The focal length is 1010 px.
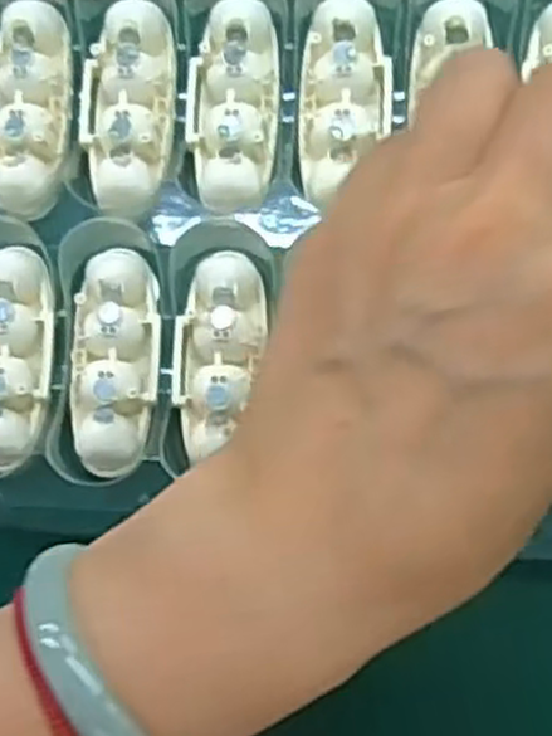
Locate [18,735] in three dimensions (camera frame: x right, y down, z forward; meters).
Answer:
(-0.049, 0.070, 0.188)

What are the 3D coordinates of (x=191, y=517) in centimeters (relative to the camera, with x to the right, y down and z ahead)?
(-1.6, 2.9, 19.3)

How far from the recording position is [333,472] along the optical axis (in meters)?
0.186

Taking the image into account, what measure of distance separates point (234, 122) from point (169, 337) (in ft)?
0.209

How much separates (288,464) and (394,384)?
0.081 feet

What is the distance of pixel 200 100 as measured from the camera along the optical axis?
0.300 metres

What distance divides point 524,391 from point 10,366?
157mm

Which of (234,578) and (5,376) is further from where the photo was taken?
(5,376)

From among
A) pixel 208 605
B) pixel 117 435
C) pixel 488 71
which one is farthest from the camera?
pixel 117 435

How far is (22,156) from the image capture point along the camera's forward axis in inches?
11.56

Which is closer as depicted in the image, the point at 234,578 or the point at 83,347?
the point at 234,578

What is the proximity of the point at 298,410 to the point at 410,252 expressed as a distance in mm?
36

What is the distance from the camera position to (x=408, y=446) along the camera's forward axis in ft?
0.605

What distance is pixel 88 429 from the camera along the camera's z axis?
27.9 centimetres

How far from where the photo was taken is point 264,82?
0.297 meters

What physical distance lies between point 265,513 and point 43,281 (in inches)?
5.26

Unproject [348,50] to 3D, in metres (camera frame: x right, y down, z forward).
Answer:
(0.020, -0.088, 0.291)

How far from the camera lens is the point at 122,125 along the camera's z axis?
29.1cm

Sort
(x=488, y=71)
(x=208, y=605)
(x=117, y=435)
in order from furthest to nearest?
(x=117, y=435), (x=488, y=71), (x=208, y=605)

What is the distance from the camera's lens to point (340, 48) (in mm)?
291

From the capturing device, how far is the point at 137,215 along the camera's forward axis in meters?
0.291

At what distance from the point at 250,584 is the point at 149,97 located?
0.169 metres

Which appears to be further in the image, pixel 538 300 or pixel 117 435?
pixel 117 435
